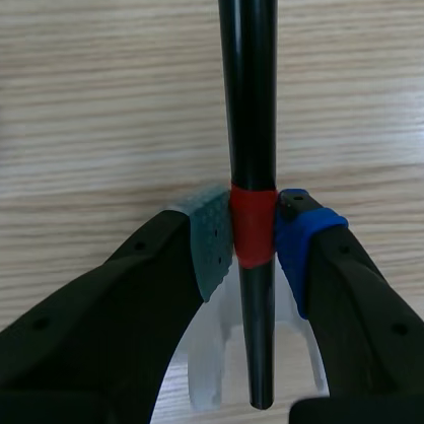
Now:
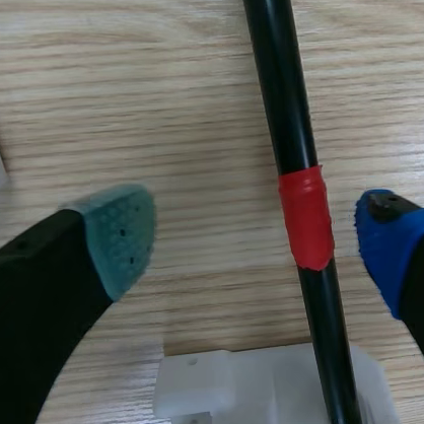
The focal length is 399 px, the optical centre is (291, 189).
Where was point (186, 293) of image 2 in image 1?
[148, 203]
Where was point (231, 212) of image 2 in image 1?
[183, 130]
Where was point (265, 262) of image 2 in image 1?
[215, 176]
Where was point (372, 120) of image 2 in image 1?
[303, 48]
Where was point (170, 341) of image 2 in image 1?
hidden
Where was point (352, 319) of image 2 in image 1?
hidden
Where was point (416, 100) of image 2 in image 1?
[341, 31]
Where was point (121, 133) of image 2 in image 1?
[83, 57]
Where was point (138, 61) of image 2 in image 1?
out of view
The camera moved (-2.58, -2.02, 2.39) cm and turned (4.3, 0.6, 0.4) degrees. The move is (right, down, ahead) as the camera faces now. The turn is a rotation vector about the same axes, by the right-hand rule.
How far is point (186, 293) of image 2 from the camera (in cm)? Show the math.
Same point in image 1: (148, 203)
Lens distortion: small
Corrected for the turn = (148, 203) rotated by (-4.3, -0.6, -0.4) degrees = (143, 234)
Shift in y = 234 - 293 = -59 px
Pixels from centre = 234 - 189 = 45 px
Depth = (focal length · move down - pixels from centre · move ahead) / shift = (399 · (-2.02) - 45 · 2.39) / (-59) = (-805.98 - 107.55) / (-59) = -913.53 / (-59) = 15.5 cm
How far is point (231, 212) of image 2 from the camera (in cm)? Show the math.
Same point in image 1: (183, 130)
Lens distortion: small
Corrected for the turn = (183, 130) rotated by (-4.3, -0.6, -0.4) degrees = (179, 161)
Shift in x = 179 - 231 = -52 px
Pixels from centre = 179 - 291 = -112 px
Depth = (focal length · move right - pixels from centre · move ahead) / shift = (399 · (-2.58) - (-112) · 2.39) / (-52) = (-1029.42 - (-267.68)) / (-52) = -761.74 / (-52) = 14.6 cm
